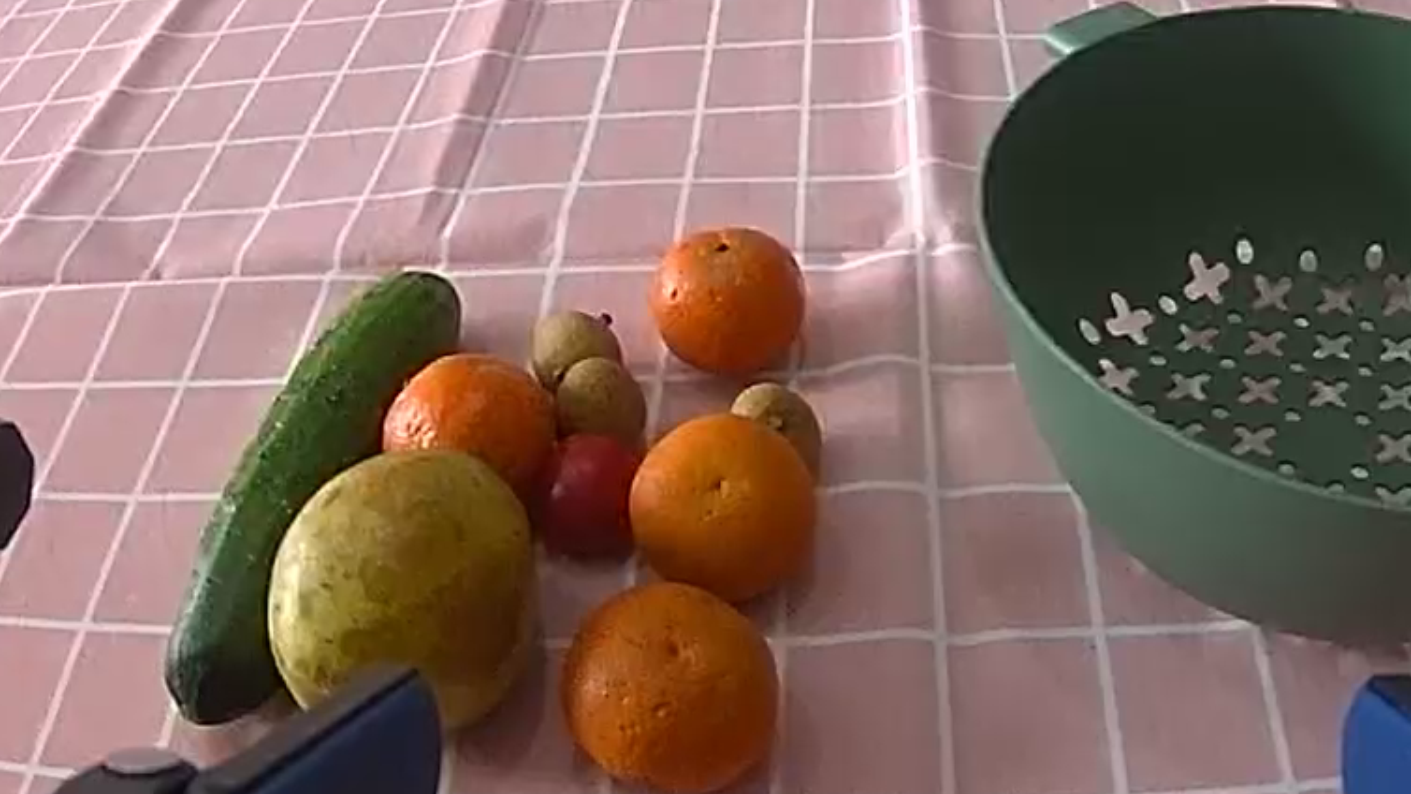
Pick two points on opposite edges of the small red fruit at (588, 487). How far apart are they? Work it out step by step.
True span ≈ 3.1 cm
Edges: (581, 556), (595, 433)
Span in the image = √((595 - 581)² + (556 - 433)²) = 124 px
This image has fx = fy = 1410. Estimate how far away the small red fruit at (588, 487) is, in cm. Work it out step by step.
Distance from the camera = focal length × true span / span in the image = 1410 × 3.1 / 124 = 35.2 cm
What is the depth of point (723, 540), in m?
0.324
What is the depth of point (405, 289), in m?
0.388
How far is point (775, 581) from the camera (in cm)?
33.2
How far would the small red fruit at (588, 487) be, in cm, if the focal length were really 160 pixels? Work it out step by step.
Distance from the camera = focal length × true span / span in the image = 160 × 3.1 / 124 = 4.0 cm
